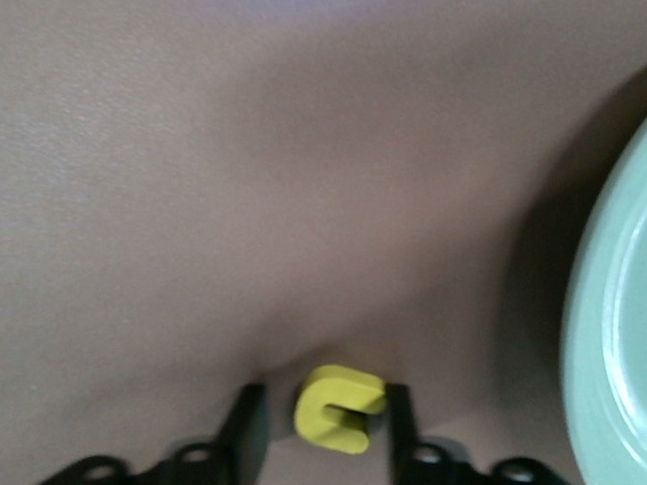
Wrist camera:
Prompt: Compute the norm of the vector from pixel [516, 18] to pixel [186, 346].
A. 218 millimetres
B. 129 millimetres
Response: B

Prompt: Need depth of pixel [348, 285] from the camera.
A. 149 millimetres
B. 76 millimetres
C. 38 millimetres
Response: A

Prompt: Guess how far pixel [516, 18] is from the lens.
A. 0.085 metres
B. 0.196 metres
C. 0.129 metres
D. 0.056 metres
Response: C

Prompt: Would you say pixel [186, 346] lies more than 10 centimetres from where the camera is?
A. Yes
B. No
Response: A

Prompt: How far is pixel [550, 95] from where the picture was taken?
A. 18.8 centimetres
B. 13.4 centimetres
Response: B

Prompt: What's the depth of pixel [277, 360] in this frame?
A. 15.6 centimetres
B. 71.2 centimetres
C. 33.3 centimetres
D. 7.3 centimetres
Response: A

